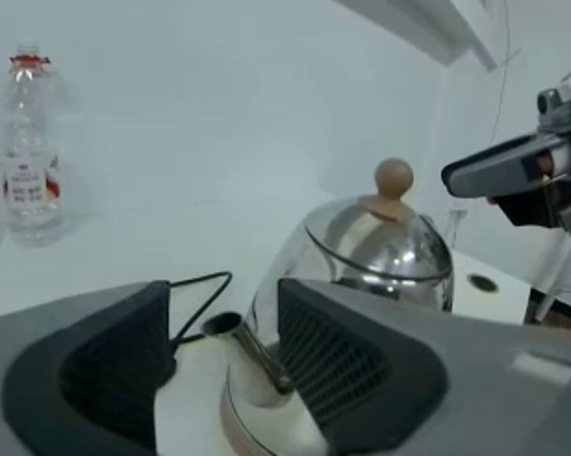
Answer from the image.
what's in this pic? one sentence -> A wrist-camera view past two dark gripper fingers of a shiny kettle-like vessel on a white surface, with a clear plastic bottle off to the left and part of another robot gripper on the right.
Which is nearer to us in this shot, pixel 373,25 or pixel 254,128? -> Pixel 254,128.
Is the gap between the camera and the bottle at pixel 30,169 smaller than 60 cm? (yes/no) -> Yes.
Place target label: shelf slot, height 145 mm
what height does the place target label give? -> The label gives 145 mm.
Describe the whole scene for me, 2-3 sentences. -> The setting is a plain white work area with white walls, seen from between a gripper's dark, textured fingers. A shiny rounded vessel with a spout and a wooden knob sits in the middle, with a black cable beside it. A clear bottle stands at the left, and part of a second robotic gripper reaches in from the right.
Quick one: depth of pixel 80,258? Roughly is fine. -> About 36 cm.
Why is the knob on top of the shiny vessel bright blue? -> It isn't blue, the knob is a light wood colour.
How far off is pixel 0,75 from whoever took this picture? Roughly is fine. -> About 24 cm.
